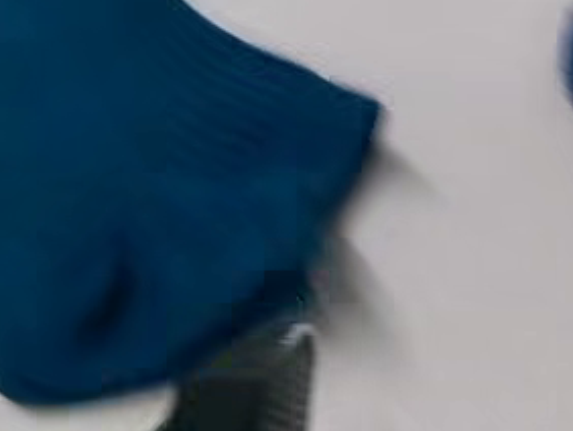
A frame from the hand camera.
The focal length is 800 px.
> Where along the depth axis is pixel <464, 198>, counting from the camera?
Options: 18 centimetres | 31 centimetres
18 centimetres
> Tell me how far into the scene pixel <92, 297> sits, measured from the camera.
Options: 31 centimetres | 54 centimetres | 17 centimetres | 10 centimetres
17 centimetres
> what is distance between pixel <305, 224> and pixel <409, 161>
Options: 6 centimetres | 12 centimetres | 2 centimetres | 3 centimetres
3 centimetres
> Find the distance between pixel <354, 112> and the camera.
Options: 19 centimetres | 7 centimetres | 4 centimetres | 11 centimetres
19 centimetres
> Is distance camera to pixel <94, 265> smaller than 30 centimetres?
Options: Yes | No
Yes
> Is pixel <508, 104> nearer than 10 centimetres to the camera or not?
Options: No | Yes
No
